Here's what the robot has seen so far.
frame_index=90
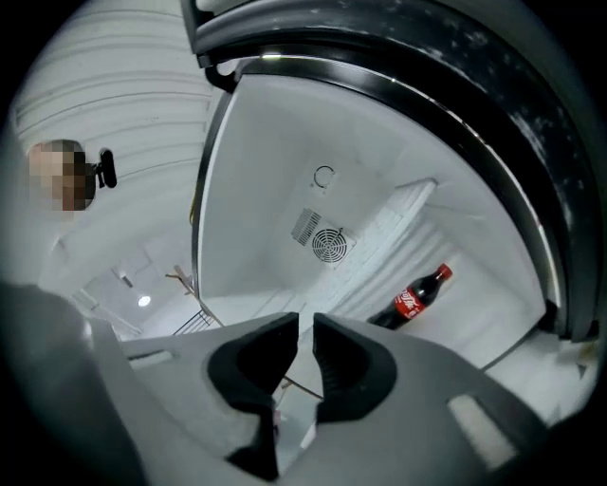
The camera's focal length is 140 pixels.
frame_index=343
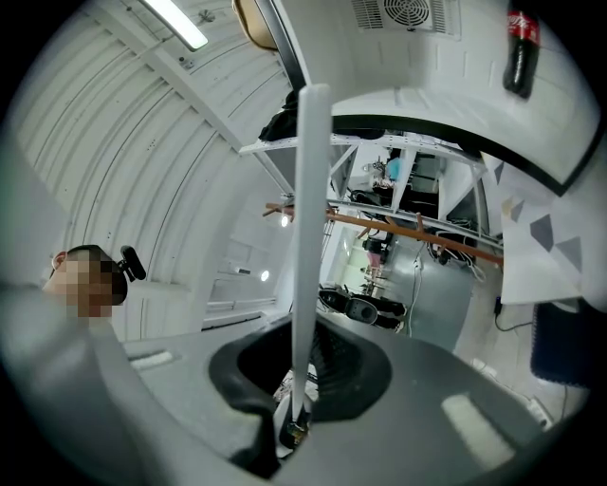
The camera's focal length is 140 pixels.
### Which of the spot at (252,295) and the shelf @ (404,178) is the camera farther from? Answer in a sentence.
I think the spot at (252,295).

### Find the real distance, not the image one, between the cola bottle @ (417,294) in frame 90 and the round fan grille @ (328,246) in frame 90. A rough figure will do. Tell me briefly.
Roughly 217 millimetres in a straight line.

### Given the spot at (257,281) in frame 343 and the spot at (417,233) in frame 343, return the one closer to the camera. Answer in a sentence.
It looks like the spot at (417,233) in frame 343 is nearer.

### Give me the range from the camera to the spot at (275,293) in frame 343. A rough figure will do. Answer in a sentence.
I'd say 6485 millimetres.

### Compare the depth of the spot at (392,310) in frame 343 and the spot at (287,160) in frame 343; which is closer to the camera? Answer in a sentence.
The spot at (287,160) in frame 343 is the nearer one.

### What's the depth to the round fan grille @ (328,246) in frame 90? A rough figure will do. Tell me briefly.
Estimated at 327 millimetres.

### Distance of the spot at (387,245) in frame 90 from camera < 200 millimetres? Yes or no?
Yes

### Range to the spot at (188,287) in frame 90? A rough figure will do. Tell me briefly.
Close to 648 millimetres.

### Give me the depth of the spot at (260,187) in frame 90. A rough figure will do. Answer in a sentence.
It's about 218 millimetres away.

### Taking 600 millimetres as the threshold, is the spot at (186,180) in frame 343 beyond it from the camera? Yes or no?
Yes

